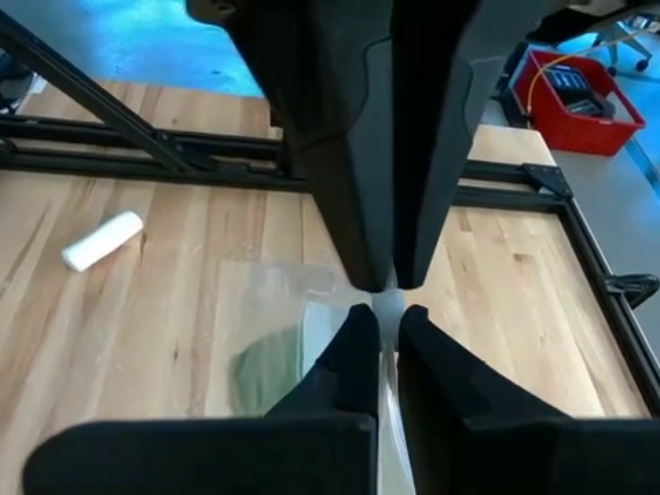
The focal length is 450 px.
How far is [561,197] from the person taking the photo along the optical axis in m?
0.612

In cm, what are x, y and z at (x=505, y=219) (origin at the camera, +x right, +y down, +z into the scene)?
(23.8, -3.8, 59.2)

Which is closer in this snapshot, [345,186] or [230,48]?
[345,186]

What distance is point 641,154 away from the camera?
2.296 m

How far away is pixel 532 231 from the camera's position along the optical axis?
1.921ft

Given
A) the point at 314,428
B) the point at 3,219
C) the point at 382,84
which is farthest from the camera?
the point at 3,219

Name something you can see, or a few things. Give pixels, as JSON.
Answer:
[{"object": "clear bag", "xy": [297, 323]}]

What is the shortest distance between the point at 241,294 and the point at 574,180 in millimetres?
2054

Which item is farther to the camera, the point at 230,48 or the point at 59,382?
the point at 230,48

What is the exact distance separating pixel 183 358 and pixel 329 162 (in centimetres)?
36.5

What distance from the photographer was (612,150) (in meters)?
2.142

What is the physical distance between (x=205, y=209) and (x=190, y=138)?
0.342ft

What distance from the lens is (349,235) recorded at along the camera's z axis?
0.309 ft

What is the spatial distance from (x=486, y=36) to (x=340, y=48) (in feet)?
0.108

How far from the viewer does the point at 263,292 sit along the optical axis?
46.5cm

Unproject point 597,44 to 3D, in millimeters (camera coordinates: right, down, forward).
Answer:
(1761, -1336, 2838)

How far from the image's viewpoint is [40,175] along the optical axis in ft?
1.676

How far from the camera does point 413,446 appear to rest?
80 millimetres
